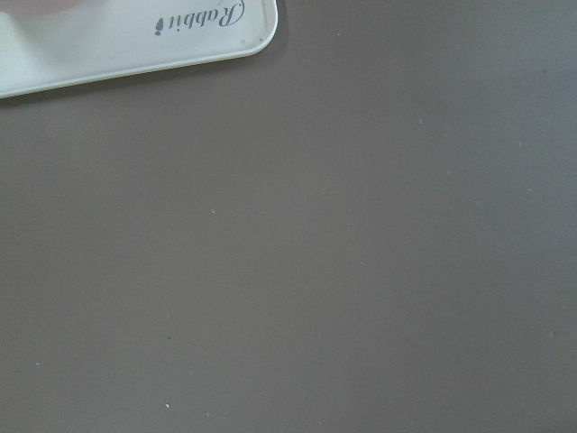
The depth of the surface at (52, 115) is 39cm.
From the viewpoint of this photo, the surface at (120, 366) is 38cm away.
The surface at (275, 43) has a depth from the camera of 39cm.
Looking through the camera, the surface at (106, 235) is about 38cm away.
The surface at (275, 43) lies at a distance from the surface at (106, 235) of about 24cm.
